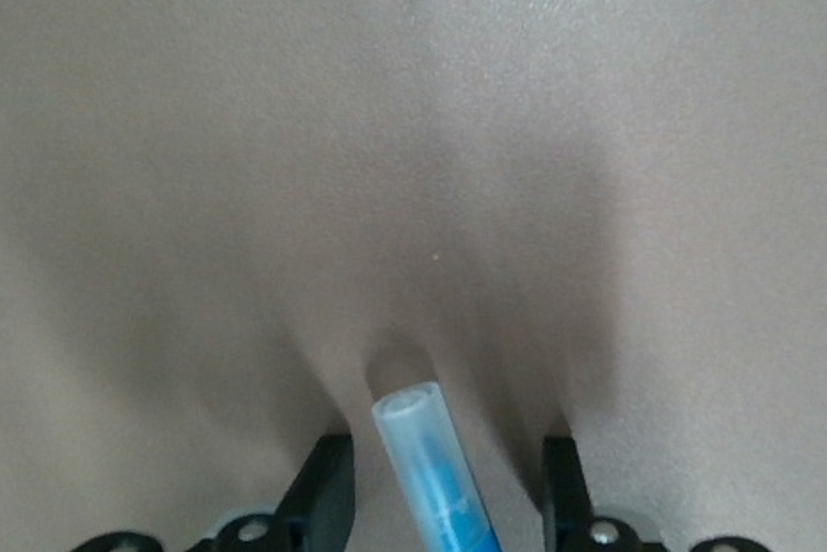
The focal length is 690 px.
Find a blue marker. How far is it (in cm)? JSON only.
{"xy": [414, 423], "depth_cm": 14.5}
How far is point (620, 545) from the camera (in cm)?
11.2
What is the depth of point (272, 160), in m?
0.147
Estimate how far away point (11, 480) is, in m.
0.156
